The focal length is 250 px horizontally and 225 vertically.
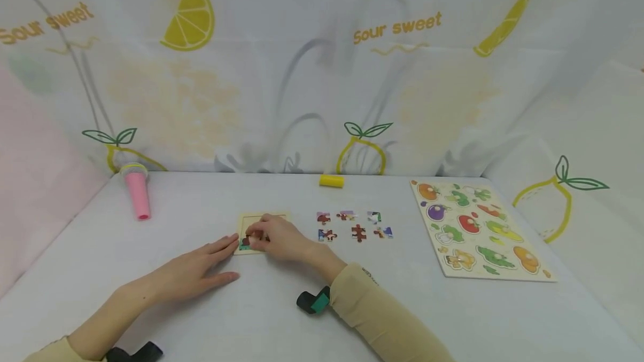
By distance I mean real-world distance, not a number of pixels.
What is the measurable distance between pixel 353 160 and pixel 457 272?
36.0cm

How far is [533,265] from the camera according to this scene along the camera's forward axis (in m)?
0.469

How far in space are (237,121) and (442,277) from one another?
0.532 m

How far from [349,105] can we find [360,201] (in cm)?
24.2

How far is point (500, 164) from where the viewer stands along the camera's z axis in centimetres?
64.2

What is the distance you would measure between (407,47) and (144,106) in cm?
52.0

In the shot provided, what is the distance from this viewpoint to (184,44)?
17.48 inches

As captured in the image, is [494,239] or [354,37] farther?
[494,239]

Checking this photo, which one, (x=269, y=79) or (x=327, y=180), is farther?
(x=327, y=180)

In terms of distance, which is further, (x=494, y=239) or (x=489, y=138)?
(x=489, y=138)

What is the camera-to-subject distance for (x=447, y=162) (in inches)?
26.43

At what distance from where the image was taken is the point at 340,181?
616 millimetres

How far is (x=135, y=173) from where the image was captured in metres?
0.552

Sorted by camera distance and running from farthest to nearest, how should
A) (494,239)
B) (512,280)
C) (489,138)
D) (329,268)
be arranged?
(489,138)
(494,239)
(512,280)
(329,268)

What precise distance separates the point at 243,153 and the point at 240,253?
0.266 meters

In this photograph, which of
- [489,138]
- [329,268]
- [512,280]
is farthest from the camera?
[489,138]

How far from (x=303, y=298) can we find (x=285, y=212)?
21.5 centimetres

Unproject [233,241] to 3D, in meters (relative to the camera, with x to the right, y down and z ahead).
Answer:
(-0.165, 0.126, 0.471)

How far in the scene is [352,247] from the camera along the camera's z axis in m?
0.495

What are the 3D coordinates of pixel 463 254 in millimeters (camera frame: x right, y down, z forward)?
(277, 160, 484)

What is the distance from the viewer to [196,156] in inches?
23.51

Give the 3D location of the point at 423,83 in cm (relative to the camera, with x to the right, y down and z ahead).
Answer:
(20.7, -22.2, 51.5)

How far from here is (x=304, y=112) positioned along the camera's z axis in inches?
21.86
